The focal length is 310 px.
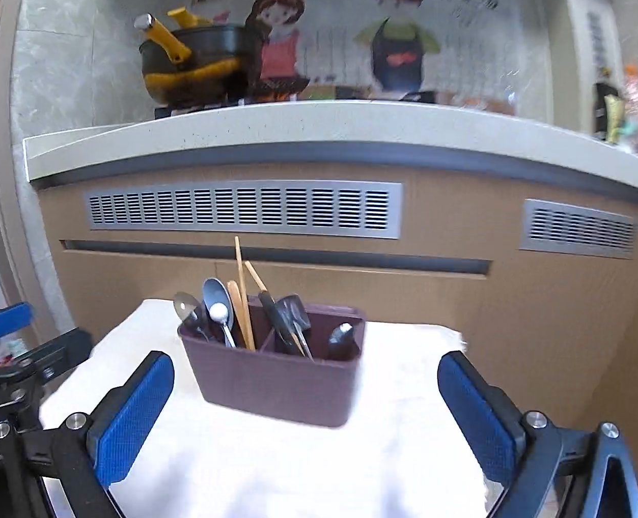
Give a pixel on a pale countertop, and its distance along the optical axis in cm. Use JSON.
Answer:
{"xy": [307, 130], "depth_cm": 37.4}

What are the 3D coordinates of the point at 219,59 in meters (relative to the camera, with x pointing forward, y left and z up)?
(0.535, 0.204, 0.419)

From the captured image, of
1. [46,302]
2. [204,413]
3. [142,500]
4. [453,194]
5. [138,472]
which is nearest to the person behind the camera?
[142,500]

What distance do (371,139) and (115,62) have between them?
881mm

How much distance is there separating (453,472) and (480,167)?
1.222ft

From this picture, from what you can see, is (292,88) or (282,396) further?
(292,88)

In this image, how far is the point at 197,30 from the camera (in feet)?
1.577

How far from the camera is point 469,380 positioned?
0.282ft

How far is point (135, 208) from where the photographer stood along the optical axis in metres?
0.483

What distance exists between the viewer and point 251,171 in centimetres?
43.1

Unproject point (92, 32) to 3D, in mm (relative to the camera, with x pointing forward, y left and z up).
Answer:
(535, 635, 652)

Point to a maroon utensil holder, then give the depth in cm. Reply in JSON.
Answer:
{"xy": [276, 383], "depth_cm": 28.6}

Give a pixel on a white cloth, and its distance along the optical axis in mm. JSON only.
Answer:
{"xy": [307, 475], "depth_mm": 250}

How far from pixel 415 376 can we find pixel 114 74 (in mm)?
1082

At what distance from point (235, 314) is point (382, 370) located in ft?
0.657

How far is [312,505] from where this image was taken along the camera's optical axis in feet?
0.714

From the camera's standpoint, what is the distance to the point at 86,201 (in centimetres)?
49.6

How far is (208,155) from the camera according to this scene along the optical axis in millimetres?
431

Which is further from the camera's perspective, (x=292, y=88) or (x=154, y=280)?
(x=292, y=88)

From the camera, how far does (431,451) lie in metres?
0.259
